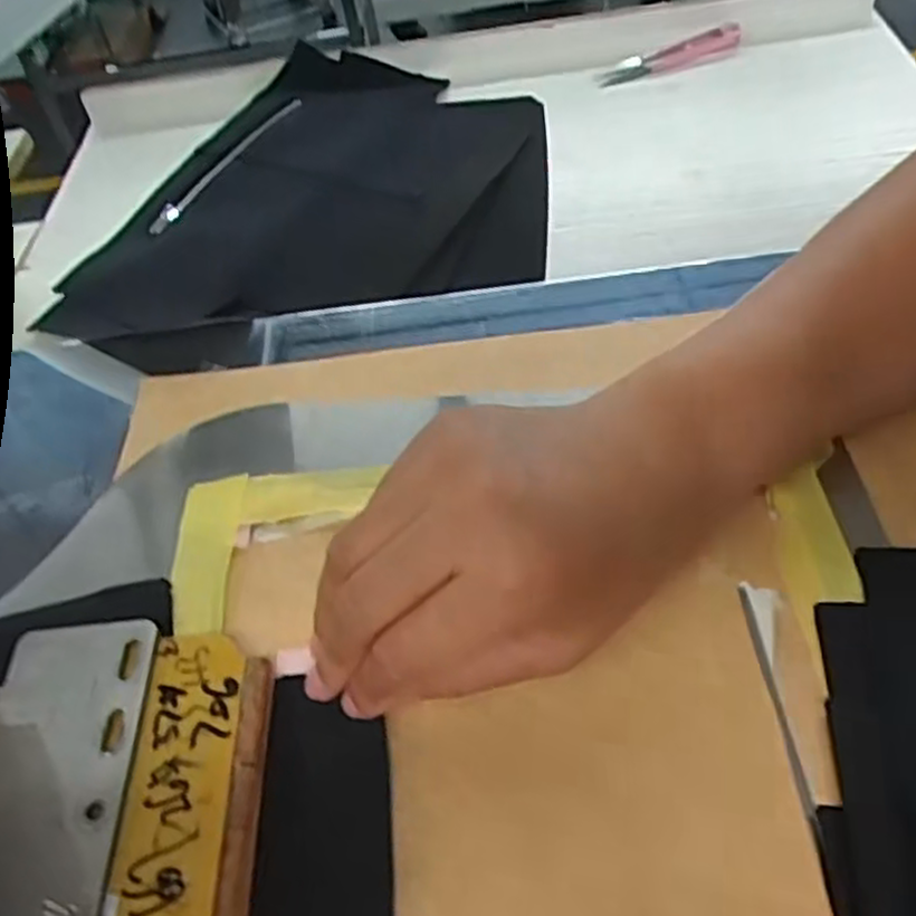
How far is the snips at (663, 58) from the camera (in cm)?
56.8
